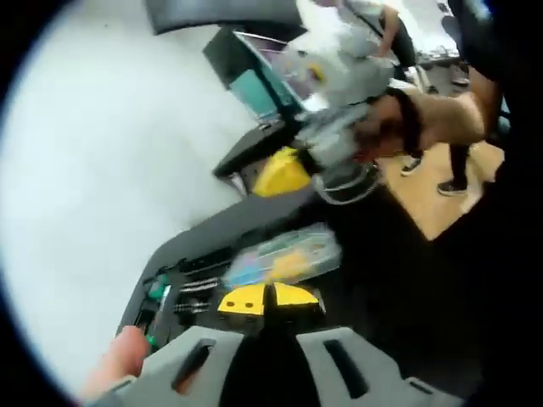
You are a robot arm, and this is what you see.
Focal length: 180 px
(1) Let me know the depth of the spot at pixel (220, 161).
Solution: approximately 1.238 m
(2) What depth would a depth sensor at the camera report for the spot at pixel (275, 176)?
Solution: approximately 0.167 m
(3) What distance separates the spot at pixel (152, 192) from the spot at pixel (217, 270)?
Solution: approximately 0.622 m
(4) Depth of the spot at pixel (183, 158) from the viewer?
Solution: approximately 0.893 m
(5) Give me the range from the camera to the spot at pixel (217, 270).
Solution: approximately 0.221 m
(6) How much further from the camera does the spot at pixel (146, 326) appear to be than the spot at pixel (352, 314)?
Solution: approximately 0.083 m
